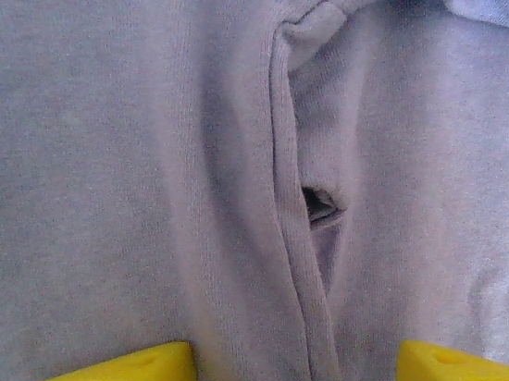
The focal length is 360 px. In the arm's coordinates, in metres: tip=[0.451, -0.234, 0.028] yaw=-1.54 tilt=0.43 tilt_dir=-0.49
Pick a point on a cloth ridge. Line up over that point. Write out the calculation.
Cloth ridge: pixel (296, 260)
Spot straight below the gripper: (290, 353)
Error right in the picture: about 0.002 m
Error up in the picture: about 0.026 m
Picture right, in the arm's axes = (cos(yaw), sin(yaw)) = (cos(-1.54), sin(-1.54)) = (0.031, -1.000)
Picture up, in the arm's axes = (-sin(yaw), cos(yaw)) = (1.000, 0.031)
Move = error right * picture right + error up * picture up = 0.002 * (0.031, -1.000) + 0.026 * (1.000, 0.031) = (0.026, -0.001) m
New position = tip + move = (0.451, -0.234) + (0.026, -0.001) = (0.477, -0.235) m
Length of the move = sqrt(0.026^2 + (-0.001)^2) = 0.026 m
Already lined up (within 0.02 m)? 0.026 >= 0.02, so no
